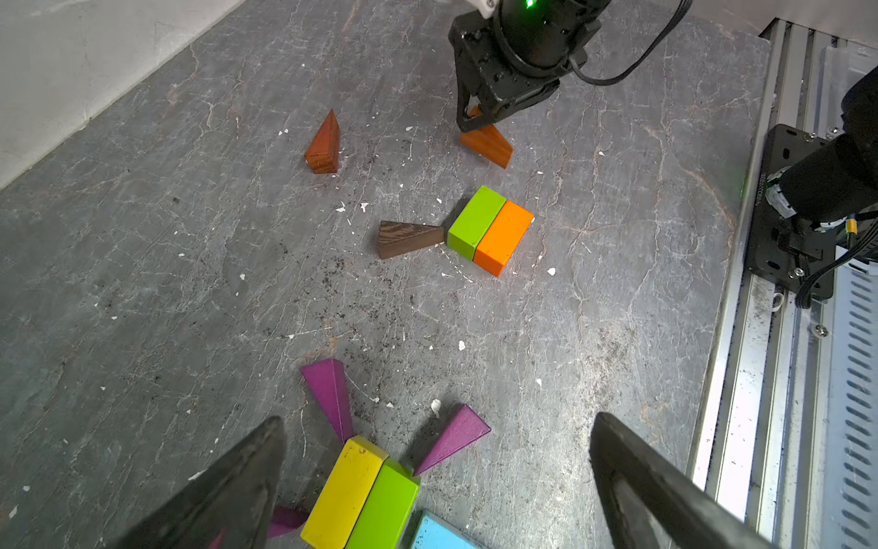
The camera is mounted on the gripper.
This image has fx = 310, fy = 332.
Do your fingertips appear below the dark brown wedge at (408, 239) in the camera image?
Yes.

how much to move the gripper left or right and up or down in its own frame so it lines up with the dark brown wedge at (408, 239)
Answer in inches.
Move the gripper 1.1 in left and 0.9 in down.

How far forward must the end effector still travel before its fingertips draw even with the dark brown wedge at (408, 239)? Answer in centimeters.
Approx. 19.9 cm.

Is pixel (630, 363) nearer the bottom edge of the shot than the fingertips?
No.

